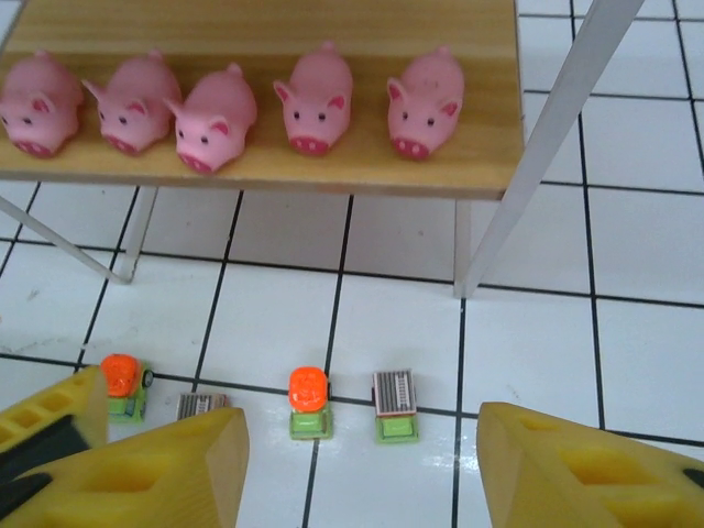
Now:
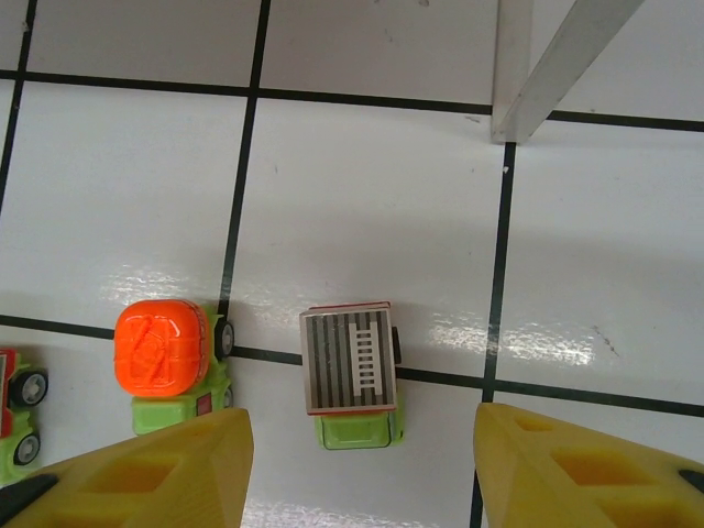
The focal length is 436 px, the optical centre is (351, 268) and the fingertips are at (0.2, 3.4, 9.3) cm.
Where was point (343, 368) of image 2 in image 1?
[393, 395]
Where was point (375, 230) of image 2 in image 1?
[400, 338]
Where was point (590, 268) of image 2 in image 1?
[505, 356]
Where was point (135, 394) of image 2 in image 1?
[297, 409]
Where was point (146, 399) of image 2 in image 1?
[301, 413]
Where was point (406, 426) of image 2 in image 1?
[419, 432]
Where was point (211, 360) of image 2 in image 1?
[326, 398]
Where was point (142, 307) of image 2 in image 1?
[302, 369]
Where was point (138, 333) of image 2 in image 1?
[302, 380]
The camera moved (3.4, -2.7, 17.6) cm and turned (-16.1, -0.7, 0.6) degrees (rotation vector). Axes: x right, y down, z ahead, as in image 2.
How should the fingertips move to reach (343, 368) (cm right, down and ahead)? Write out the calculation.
Match in image 1: (393, 395)
Lens distortion: small
Corrected for the turn = (393, 395) rotated by (16.1, 0.7, -0.6) degrees = (397, 269)
Disparity in y = 269 - 368 = -99 px
Pixels from centre = 269 - 268 = 1 px
Depth = (focal length × move down - pixels from centre × move ahead) / disparity = (436 × (-2.7) - 1 × 17.6) / (-99) = (-1177.2 - 17.6) / (-99) = -1194.8 / (-99) = 12.1 cm
Right of the camera = (x - centre x) × depth / focal length = (343 - 351) × 12.1 / 436 = -0.2 cm
Down from the camera = (y - centre y) × depth / focal length = (368 - 268) × 12.1 / 436 = 2.8 cm
From the fingertips = (right, down, depth) - fingertips = (-0.2, 2.8, 12.1) - (0.2, 3.4, 9.3) = (-0.4, -0.6, 2.8) cm
Between the fingers? no
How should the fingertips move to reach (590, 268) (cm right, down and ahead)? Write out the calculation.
Match in image 1: (505, 356)
Lens distortion: small
Corrected for the turn = (505, 356) rotated by (16.1, 0.7, -0.6) degrees = (509, 231)
Disparity in x = 509 - 590 = -81 px
Pixels from centre = 509 - 351 = 158 px
Depth = (focal length × move right - pixels from centre × move ahead) / disparity = (436 × 3.4 - 158 × 17.6) / (-81) = (1482.4 - 2780.8) / (-81) = -1298.4 / (-81) = 16.0 cm
Right of the camera = (x - centre x) × depth / focal length = (590 - 351) × 16.0 / 436 = 8.8 cm
Down from the camera = (y - centre y) × depth / focal length = (268 - 268) × 16.0 / 436 = 0.0 cm
From the fingertips = (right, down, depth) - fingertips = (8.8, 0.0, 16.0) - (0.2, 3.4, 9.3) = (8.6, -3.4, 6.7) cm
Between the fingers? no
